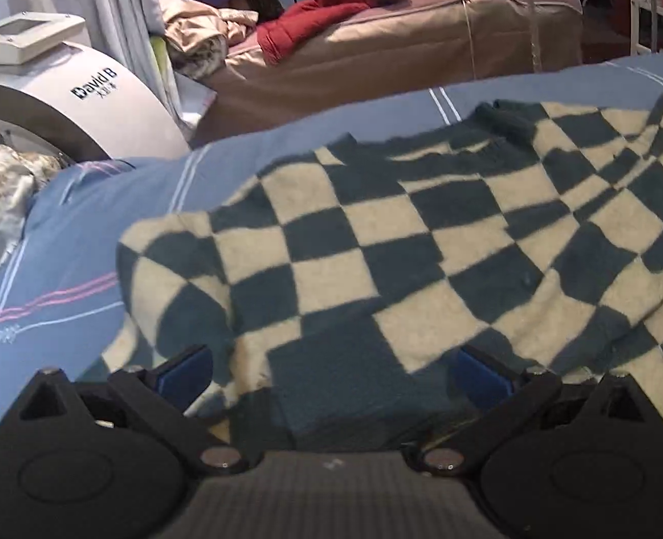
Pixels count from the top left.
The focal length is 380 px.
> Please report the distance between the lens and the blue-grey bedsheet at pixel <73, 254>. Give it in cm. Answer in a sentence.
Along the camera's viewing axis, the blue-grey bedsheet at pixel <73, 254> is 39.6 centimeters out.
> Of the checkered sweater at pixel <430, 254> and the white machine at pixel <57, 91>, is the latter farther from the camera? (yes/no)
Yes.
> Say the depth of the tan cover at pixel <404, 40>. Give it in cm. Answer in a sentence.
The range from the camera to the tan cover at pixel <404, 40> is 88.1 centimeters.
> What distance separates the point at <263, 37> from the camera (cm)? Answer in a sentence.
The range from the camera to the point at <263, 37> is 95.5 centimeters.
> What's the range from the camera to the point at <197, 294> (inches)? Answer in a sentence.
The camera sees the point at <197, 294> at a depth of 9.2 inches.
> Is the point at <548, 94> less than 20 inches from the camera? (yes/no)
Yes.
